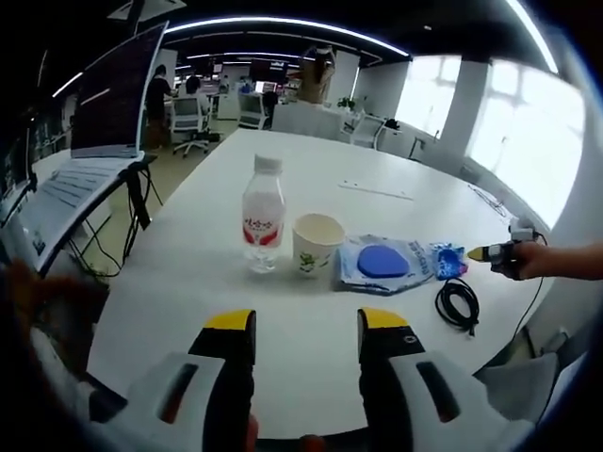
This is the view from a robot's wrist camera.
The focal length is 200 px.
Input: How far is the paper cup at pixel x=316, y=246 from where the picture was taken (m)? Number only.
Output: 0.255
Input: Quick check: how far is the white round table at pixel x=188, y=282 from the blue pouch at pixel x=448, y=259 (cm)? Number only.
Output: 51.5
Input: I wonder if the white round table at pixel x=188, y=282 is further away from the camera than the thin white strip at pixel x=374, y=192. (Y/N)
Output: N
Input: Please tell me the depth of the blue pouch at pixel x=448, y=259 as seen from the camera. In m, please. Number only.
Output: 0.368
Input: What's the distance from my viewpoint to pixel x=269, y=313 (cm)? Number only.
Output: 24.3
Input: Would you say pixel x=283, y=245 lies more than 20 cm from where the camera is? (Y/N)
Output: Y
